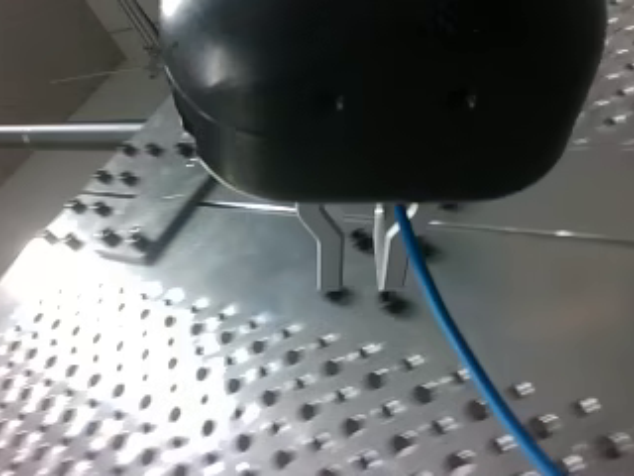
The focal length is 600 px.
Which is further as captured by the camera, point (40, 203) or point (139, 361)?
point (40, 203)

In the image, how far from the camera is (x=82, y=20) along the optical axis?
2635mm

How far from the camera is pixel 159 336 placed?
0.29m

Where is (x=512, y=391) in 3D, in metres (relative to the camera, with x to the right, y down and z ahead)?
(0.064, 0.051, 0.198)

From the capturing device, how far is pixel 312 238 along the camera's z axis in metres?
0.29

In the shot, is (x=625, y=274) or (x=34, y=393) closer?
(x=625, y=274)

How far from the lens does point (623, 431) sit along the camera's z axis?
0.574 ft

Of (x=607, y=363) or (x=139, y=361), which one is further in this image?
(x=139, y=361)

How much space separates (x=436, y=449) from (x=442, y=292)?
0.214 ft

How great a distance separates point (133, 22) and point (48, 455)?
2.06 m

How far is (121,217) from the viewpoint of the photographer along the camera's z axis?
0.38m

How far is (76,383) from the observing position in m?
0.29

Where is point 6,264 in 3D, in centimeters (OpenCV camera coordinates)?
(-99.2, 8.6, 192.8)

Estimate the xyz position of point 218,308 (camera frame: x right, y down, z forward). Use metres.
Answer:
(-0.047, 0.034, 0.288)

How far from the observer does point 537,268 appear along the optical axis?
22.8 cm

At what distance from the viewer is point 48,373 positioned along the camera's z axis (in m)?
0.31

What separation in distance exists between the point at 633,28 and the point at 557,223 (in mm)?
134

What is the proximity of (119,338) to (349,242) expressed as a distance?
0.13 metres

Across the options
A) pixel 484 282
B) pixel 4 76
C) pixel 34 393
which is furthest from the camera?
pixel 4 76

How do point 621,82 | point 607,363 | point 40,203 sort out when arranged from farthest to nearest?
point 40,203 > point 621,82 > point 607,363

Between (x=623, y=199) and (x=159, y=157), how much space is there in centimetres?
29.8

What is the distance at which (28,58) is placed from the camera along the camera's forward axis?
247.6cm

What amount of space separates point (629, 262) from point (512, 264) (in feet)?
0.13
